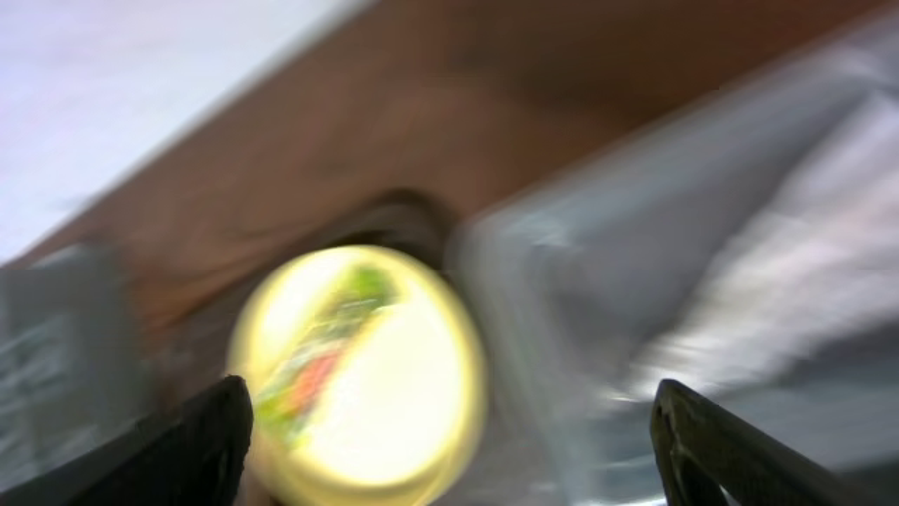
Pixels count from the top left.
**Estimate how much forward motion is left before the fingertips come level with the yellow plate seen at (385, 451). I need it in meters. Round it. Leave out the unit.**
0.16

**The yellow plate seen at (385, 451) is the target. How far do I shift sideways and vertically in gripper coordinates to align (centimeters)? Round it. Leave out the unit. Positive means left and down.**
4, 19

